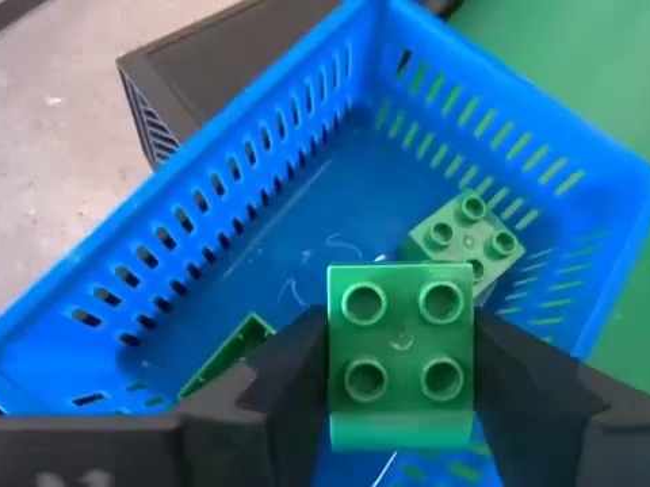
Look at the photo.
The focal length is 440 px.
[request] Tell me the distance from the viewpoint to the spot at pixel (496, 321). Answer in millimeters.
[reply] 92
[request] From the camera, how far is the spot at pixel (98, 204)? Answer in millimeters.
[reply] 1019
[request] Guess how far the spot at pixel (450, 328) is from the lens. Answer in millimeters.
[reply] 93
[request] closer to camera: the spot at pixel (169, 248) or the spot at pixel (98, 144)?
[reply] spot at pixel (169, 248)
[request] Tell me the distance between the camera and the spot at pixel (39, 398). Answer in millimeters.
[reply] 96
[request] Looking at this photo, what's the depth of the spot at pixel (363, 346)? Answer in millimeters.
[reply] 95
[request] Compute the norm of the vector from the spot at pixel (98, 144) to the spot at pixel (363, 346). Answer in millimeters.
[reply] 1149
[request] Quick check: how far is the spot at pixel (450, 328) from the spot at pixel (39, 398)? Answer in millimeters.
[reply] 89
